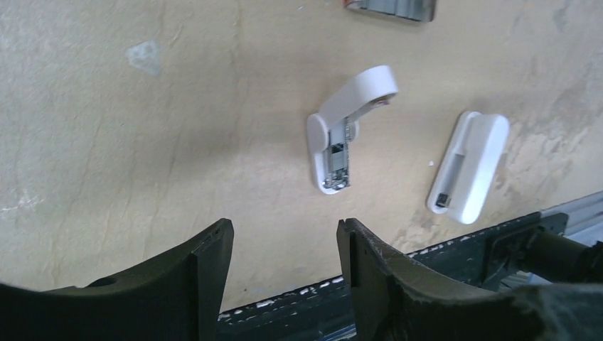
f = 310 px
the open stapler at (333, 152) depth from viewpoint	8 inches.
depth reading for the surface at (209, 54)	7 inches.
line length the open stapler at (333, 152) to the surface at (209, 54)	4 inches.
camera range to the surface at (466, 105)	12 inches.
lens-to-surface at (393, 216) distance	11 inches.
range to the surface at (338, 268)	11 inches.
